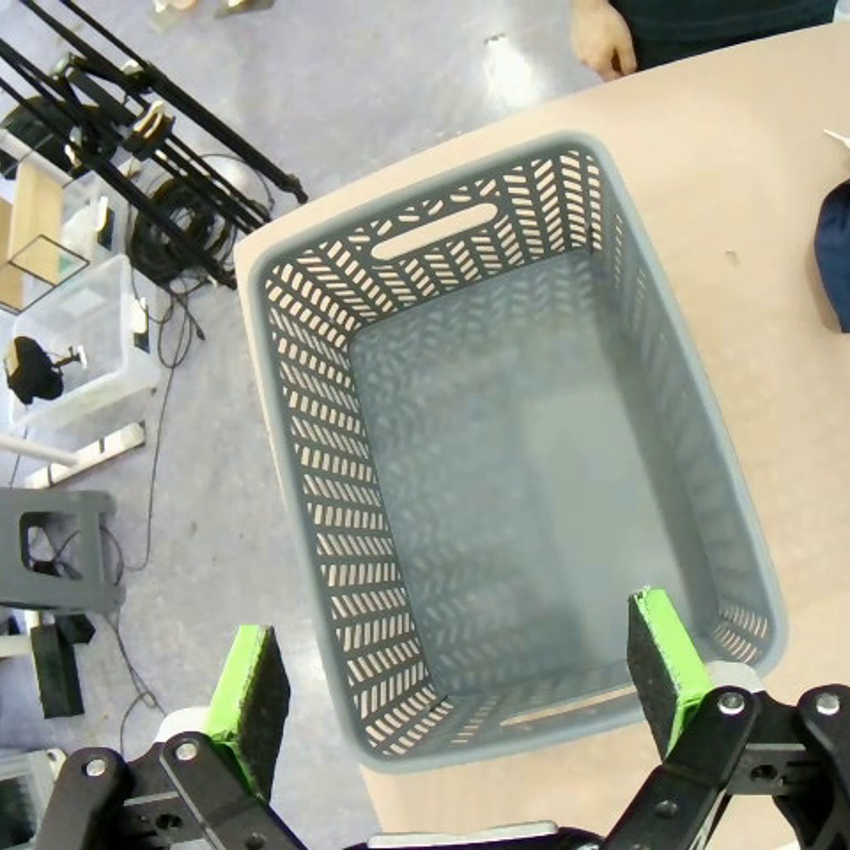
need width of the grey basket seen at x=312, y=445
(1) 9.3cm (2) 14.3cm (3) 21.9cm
(3)
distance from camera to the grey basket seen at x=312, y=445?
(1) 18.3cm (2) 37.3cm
(2)
